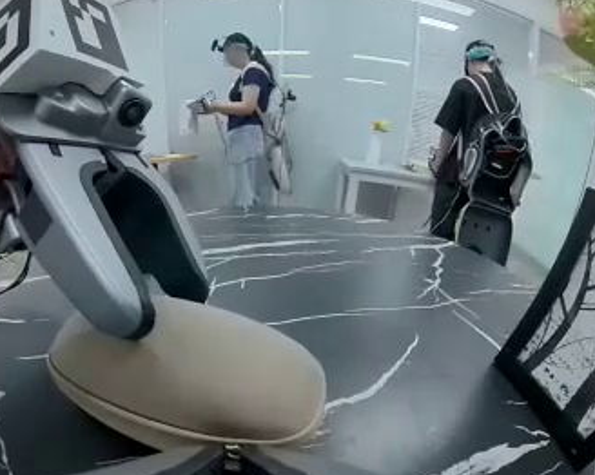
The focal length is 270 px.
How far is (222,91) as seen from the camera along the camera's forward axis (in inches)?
97.07

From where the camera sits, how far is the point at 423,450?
122 millimetres

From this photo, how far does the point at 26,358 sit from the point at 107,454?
0.128 meters

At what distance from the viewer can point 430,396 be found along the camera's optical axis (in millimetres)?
162

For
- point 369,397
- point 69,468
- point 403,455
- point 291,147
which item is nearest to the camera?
point 69,468

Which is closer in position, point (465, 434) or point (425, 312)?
point (465, 434)

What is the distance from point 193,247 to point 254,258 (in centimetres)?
18.1

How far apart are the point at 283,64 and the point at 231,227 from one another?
2435 millimetres

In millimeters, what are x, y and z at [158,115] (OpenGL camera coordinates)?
(-1312, 1300, -2544)

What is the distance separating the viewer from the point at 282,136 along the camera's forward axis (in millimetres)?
2534

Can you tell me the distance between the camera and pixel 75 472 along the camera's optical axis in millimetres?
73

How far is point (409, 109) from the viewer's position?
240.1 centimetres

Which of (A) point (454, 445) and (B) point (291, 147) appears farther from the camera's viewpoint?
(B) point (291, 147)

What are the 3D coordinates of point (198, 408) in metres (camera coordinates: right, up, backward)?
(-0.042, -0.074, -0.097)

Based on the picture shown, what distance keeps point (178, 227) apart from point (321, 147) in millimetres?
2540

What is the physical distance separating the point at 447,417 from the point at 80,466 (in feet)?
0.726

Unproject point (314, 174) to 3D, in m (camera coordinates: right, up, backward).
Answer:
(0.163, 0.576, -2.622)

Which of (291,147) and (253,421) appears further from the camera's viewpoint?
(291,147)

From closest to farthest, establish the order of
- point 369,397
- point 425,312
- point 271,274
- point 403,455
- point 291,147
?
point 403,455
point 369,397
point 425,312
point 271,274
point 291,147

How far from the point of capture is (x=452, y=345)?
0.220 m

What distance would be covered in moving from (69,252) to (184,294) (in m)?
0.085

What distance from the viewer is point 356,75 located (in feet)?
7.738

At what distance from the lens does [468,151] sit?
1.191m
